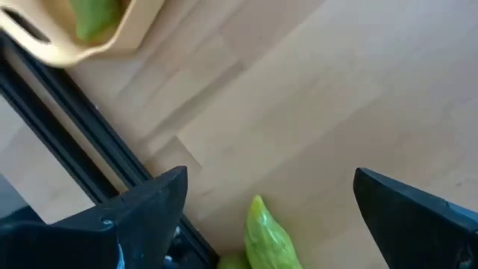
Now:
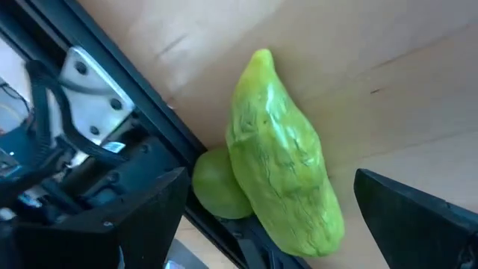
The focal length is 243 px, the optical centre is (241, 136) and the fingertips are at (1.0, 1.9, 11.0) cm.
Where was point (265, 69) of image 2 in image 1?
[260, 205]
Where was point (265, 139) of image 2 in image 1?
[266, 239]
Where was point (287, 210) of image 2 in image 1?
out of view
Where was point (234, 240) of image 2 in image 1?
out of view
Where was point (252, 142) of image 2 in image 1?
[260, 241]
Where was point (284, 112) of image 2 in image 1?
[272, 225]
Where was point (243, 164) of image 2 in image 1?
[256, 255]
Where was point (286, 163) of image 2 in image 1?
[278, 250]
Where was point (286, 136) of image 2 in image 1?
[275, 236]
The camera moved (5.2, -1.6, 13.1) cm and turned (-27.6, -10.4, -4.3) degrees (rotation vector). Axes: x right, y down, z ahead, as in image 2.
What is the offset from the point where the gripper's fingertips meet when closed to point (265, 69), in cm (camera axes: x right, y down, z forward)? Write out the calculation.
In image 1: (260, 205)
Lens distortion: small
Without the rotation = (260, 205) rotated by (27.6, 10.4, 4.3) degrees = (305, 88)
Shift in x = 305 - 265 = 40 px
Pixels from centre = 305 - 241 = 64 px
Depth = (focal length * move right - pixels from centre * move ahead) / shift = (243 * 5.2 - 64 * 13.1) / 40 = (1263.6 - 838.4) / 40 = 425.2 / 40 = 10.6 cm
Right of the camera = (x - centre x) * depth / focal length = (265 - 241) * 10.6 / 243 = 1.0 cm
Down from the camera = (y - centre y) * depth / focal length = (69 - 136) * 10.6 / 243 = -2.9 cm
Offset = (right, down, depth) - fingertips = (1.0, -2.9, 10.6) - (1.0, 1.9, 11.0) = (0.0, -4.8, -0.4) cm
Between the fingers? no
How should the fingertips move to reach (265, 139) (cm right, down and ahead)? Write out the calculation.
In image 1: (266, 239)
Lens distortion: small
Without the rotation = (266, 239) rotated by (27.6, 10.4, 4.3) degrees = (306, 120)
Shift in x = 306 - 265 = 41 px
Pixels from centre = 306 - 241 = 65 px
Depth = (focal length * move right - pixels from centre * move ahead) / shift = (243 * 5.2 - 65 * 13.1) / 41 = (1263.6 - 851.5) / 41 = 412.1 / 41 = 10.1 cm
Right of the camera = (x - centre x) * depth / focal length = (265 - 241) * 10.1 / 243 = 1.0 cm
Down from the camera = (y - centre y) * depth / focal length = (139 - 136) * 10.1 / 243 = 0.1 cm
Offset = (right, down, depth) - fingertips = (1.0, 0.1, 10.1) - (1.0, 1.9, 11.0) = (0.0, -1.8, -0.9) cm
Between the fingers? no
